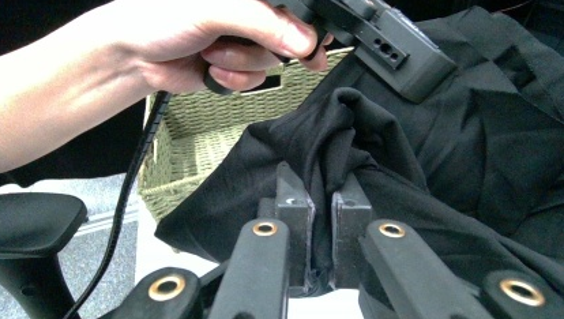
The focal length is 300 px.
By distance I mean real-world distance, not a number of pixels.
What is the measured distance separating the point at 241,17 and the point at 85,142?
4.255 ft

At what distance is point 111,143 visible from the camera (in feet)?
3.931

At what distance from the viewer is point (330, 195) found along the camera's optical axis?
8.3 centimetres

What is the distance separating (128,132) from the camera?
117.5 centimetres

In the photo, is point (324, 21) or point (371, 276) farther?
point (324, 21)

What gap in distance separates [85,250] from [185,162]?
98.0cm

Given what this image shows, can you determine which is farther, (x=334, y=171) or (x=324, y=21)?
(x=324, y=21)

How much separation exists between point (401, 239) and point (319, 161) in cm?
3.4

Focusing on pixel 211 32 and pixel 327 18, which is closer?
pixel 327 18

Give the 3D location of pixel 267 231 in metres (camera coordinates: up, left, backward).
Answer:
(-0.017, 0.003, -0.069)

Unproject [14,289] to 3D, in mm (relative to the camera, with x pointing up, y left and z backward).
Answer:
(-176, 362, -398)

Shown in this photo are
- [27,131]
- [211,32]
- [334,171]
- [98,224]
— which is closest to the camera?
[334,171]

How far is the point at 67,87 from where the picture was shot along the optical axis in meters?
0.197

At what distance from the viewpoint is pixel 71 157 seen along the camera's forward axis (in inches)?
47.93

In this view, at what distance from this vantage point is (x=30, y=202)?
39.9cm

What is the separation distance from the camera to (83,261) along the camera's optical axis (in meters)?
1.143

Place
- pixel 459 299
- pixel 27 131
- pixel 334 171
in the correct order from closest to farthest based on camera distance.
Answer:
1. pixel 459 299
2. pixel 334 171
3. pixel 27 131

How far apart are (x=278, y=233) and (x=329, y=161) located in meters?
0.030

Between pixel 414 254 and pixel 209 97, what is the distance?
51.9 cm

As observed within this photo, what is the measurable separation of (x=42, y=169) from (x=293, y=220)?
1544mm

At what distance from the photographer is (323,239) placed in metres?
0.082

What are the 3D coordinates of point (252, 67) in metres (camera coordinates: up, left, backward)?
(0.056, 0.018, -0.180)

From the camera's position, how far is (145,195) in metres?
0.309
